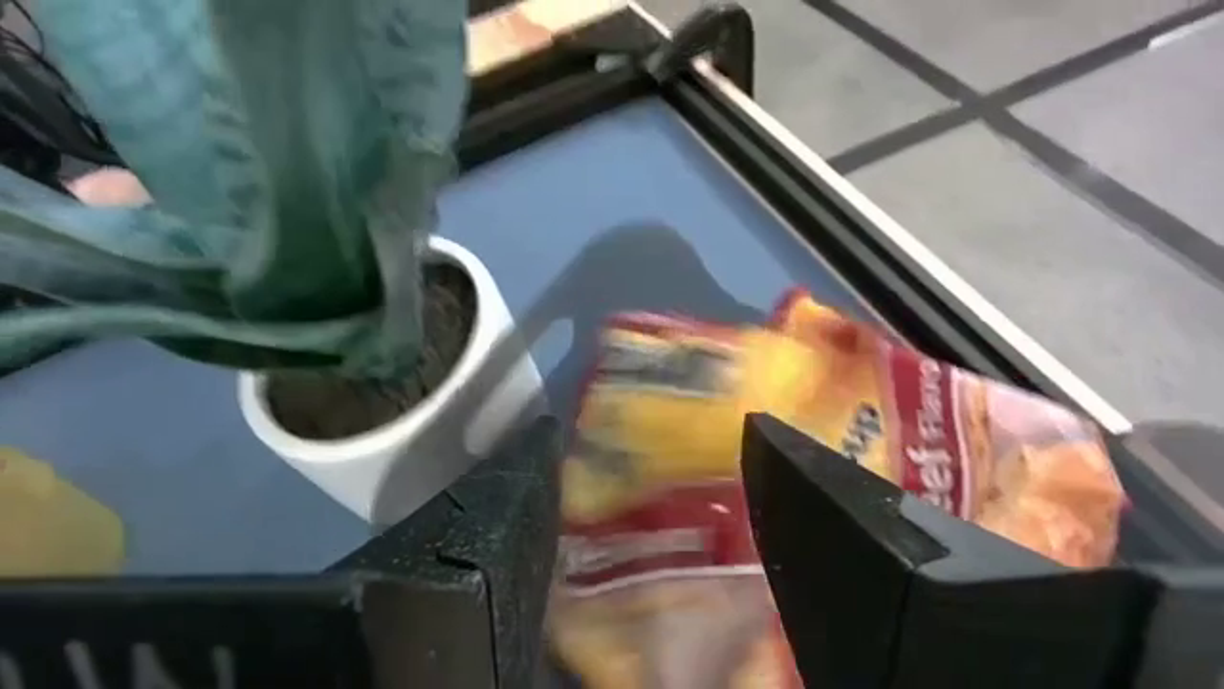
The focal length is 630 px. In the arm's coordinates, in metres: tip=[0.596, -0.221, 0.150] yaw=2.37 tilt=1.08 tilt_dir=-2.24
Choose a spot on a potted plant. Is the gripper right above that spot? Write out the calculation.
Potted plant: at (385, 410)
Where the gripper would land: (691, 561)
Error right in the image ≈ -0.094 m
Error up in the image ≈ 0.059 m
Image right, in the arm's axes = (cos(yaw), sin(yaw)) = (cos(2.37), sin(2.37)) = (-0.717, 0.697)
Image up, in the arm's axes = (-sin(yaw), cos(yaw)) = (-0.697, -0.717)
Move = error right · image right + error up · image up = -0.094 · (-0.717, 0.697) + 0.059 · (-0.697, -0.717) = (0.026, -0.108) m
Target = tip + move = (0.596, -0.221) + (0.026, -0.108) = (0.622, -0.329) m
Distance to move = √(0.026² + (-0.108)²) = 0.111 m
Lined up (within 0.02 m)? 0.111 ≥ 0.02, so no
